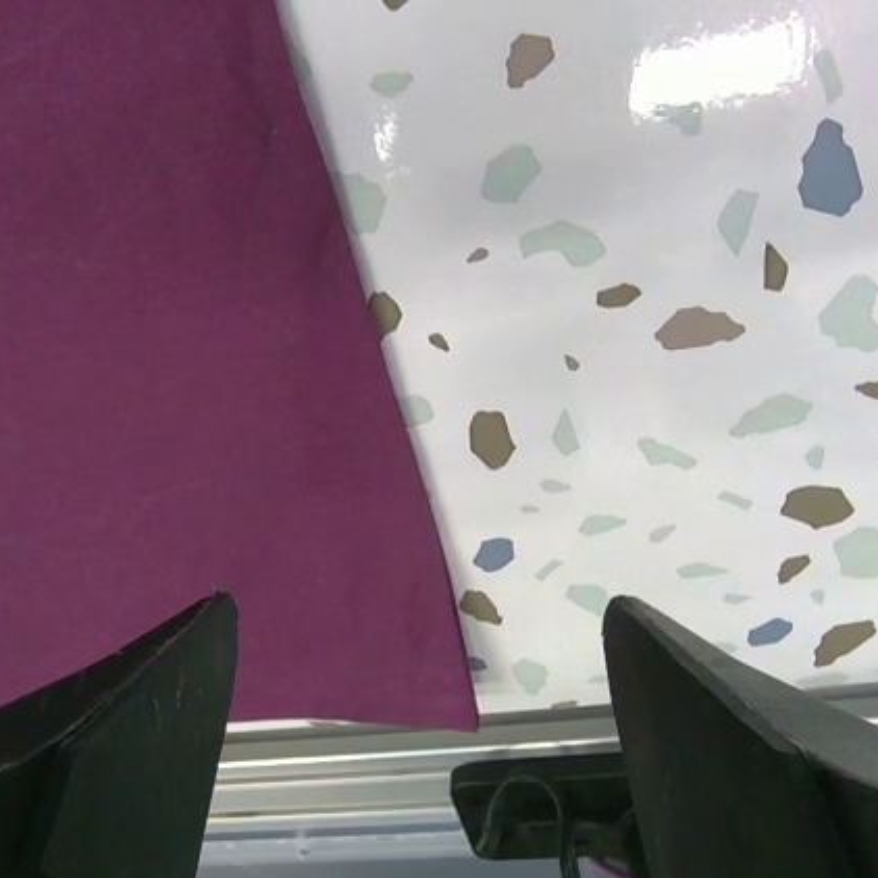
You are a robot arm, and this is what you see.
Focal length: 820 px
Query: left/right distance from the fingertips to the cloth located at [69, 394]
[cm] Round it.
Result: 10 cm to the left.
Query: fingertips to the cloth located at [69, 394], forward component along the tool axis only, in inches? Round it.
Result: ~3 in.
